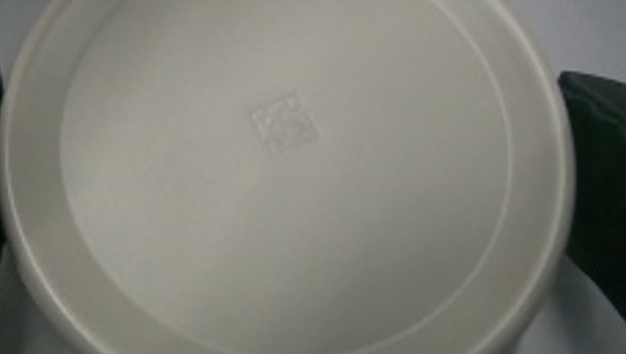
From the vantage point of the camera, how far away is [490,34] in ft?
0.290

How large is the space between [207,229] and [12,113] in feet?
0.103

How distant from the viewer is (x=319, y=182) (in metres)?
0.080

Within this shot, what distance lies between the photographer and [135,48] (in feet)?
0.272

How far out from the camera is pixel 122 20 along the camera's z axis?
3.30 inches

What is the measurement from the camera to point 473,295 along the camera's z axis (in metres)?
0.076

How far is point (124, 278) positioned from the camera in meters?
0.073

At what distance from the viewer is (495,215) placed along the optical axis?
0.264 ft

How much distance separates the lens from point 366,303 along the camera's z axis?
0.075 metres

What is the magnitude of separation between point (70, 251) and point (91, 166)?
0.039 feet

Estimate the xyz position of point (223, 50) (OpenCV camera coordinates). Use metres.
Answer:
(-0.013, -0.018, 0.084)

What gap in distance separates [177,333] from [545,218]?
48 millimetres

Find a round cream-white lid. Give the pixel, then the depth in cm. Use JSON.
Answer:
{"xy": [281, 155], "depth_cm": 8.1}

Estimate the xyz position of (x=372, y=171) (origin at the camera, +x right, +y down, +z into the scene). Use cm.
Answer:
(0.8, -0.1, 8.1)
